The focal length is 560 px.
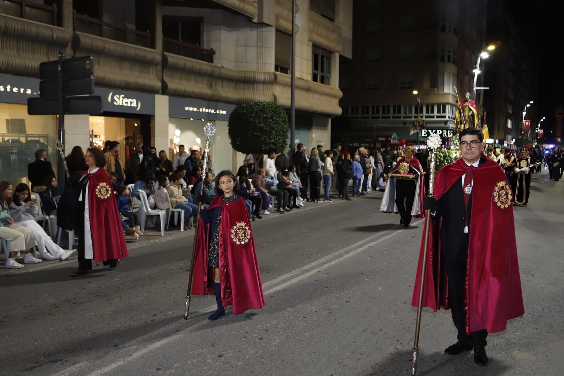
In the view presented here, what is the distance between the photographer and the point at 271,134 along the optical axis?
746 inches

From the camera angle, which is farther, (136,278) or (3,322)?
(136,278)

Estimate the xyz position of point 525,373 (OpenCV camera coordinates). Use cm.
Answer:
(194, 147, 443)

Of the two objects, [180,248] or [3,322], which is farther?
[180,248]

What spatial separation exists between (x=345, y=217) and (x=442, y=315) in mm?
8686

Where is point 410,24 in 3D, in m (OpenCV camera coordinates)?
(13.29, -16.89, 57.53)

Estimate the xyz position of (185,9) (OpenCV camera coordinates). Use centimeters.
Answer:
(-395, -732, 2286)

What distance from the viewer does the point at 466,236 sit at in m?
4.62

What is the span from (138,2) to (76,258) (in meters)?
13.7

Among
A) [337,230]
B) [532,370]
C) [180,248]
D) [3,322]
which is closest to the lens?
[532,370]

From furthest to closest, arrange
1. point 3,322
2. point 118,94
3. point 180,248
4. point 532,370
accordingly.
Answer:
point 118,94, point 180,248, point 3,322, point 532,370

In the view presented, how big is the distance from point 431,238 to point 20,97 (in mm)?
13297

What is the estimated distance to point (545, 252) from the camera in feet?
31.7

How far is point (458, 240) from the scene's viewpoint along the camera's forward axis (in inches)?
182

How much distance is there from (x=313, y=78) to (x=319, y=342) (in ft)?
86.9

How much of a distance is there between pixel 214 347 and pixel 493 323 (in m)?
2.35

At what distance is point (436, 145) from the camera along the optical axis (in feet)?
15.5

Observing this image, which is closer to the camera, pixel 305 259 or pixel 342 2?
pixel 305 259

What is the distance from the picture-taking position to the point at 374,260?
8.80 metres

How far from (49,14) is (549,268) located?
14.6 meters

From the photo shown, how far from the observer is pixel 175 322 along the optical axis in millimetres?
5680

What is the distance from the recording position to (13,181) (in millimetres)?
14891

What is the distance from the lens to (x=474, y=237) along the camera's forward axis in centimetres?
452
